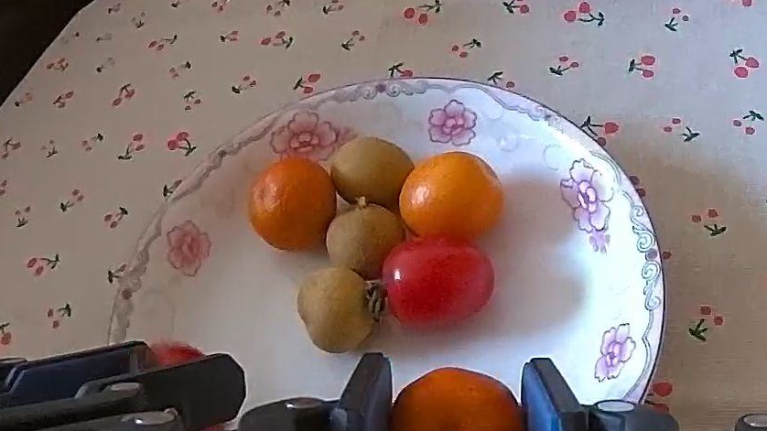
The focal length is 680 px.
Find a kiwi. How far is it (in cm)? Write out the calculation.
Position in the image: (370, 167)
Edges: (356, 201), (382, 139)
Apparent span = √((382 - 356)² + (201 - 139)²) = 67 px
Actual span ≈ 2.5 cm
Depth = focal length × actual span / apparent span = 680 × 2.5 / 67 = 25.4 cm
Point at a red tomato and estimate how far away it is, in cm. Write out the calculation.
Position in the image: (436, 282)
Edges: (384, 285), (493, 275)
Apparent span = √((493 - 384)² + (285 - 275)²) = 109 px
Actual span ≈ 3.5 cm
Depth = focal length × actual span / apparent span = 680 × 3.5 / 109 = 21.8 cm
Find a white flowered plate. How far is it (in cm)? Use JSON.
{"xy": [573, 249], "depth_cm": 23.0}
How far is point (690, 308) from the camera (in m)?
0.223
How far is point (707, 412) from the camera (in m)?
0.200
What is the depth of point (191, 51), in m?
0.357
